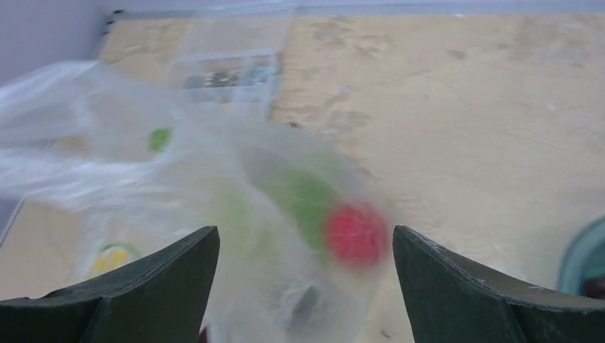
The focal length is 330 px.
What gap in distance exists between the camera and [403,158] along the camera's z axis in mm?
427

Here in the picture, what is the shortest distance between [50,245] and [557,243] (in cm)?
73.0

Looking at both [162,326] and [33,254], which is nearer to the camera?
[162,326]

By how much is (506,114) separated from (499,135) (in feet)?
0.101

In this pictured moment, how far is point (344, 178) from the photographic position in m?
0.440

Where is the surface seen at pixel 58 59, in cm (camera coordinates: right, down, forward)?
(-51.0, -23.3, 70.1)

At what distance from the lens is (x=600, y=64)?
394 mm

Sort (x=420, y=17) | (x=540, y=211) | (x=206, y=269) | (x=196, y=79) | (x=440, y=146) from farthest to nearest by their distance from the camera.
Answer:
(x=196, y=79) → (x=420, y=17) → (x=440, y=146) → (x=540, y=211) → (x=206, y=269)

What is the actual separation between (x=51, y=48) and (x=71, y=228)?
1.280ft

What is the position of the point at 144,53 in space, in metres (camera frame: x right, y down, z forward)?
(-0.309, -0.231, 0.659)

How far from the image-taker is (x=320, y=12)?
0.559m

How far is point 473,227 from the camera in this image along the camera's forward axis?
1.225 feet

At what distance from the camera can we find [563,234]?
0.344 meters

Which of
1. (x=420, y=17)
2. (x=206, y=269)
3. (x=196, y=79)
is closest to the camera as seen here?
(x=206, y=269)

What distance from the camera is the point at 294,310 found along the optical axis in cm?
39.4

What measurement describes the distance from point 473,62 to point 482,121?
9.0 cm

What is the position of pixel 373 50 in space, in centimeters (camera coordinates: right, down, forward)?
(10.6, -18.1, 50.0)

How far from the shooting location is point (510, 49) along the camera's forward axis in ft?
1.426

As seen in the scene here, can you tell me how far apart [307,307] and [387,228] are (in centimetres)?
13.6

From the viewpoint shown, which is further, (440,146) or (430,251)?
(440,146)

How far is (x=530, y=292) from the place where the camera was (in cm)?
7.0

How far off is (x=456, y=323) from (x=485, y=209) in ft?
1.110

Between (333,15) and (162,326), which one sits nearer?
(162,326)
